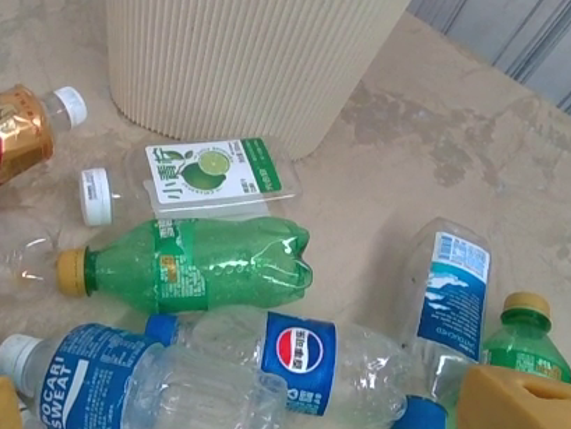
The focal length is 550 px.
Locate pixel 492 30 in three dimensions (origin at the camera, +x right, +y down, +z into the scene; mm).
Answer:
(258, -232, 701)

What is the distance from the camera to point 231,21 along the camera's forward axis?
349 mm

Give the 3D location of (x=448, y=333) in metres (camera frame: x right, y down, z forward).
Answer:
(0.101, 0.074, 0.355)

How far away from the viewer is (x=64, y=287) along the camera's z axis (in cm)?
33.4

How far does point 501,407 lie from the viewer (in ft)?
0.277

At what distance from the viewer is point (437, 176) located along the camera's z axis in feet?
1.707

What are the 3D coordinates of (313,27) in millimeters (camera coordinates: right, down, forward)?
(18, -124, 360)

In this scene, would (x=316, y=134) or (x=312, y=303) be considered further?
(x=316, y=134)

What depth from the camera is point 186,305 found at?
0.340m

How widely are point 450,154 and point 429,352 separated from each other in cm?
24.9

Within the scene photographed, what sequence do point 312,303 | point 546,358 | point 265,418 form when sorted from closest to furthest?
1. point 265,418
2. point 546,358
3. point 312,303

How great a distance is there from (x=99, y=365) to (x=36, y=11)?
382mm

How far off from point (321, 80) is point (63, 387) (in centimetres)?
27.3

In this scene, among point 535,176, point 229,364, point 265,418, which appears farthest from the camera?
point 535,176

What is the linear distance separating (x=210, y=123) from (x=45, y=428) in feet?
0.828

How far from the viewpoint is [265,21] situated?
0.349m

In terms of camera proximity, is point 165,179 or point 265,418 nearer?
point 265,418

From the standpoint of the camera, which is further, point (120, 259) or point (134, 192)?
point (134, 192)

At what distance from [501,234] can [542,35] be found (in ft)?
1.018

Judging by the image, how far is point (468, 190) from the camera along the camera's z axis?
0.520 m

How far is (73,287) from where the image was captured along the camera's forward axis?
33.3 centimetres

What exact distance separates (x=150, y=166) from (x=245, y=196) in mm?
71

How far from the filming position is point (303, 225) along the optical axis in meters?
0.443
